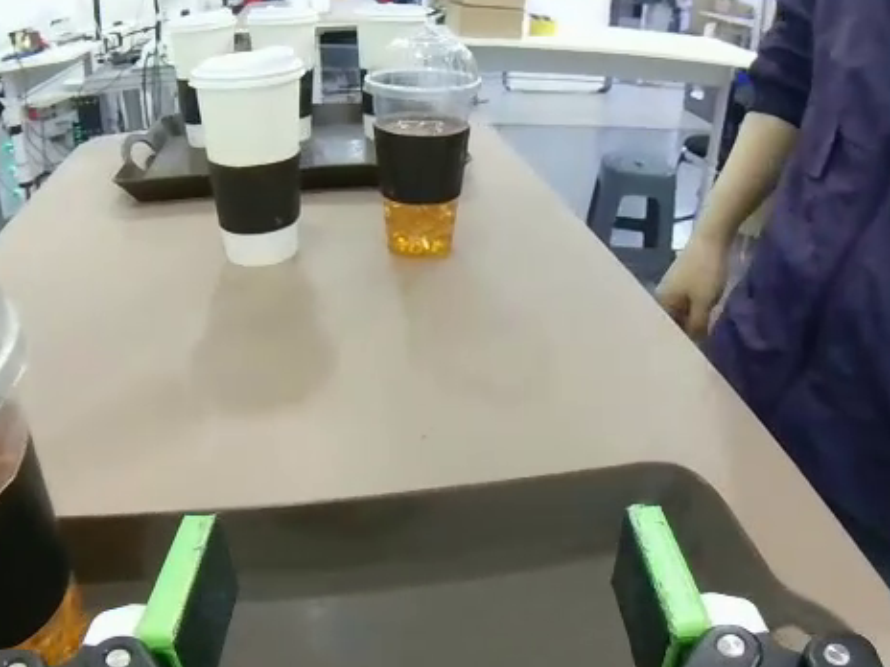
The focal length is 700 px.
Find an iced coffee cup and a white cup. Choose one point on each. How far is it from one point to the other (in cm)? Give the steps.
Iced coffee cup: at (424, 91), depth: about 48.5 cm
White cup: at (246, 91), depth: about 47.2 cm
Difference in the image plane: about 12.9 cm
Depth difference = 48.5 - 47.2 = 1.3 cm
Total distance = sqrt(difference in the image plane^2 + depth difference^2) = sqrt(12.9^2 + 1.3^2) = 13.0 cm
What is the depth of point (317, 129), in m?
0.92
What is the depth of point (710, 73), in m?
2.09
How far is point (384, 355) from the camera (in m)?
0.45
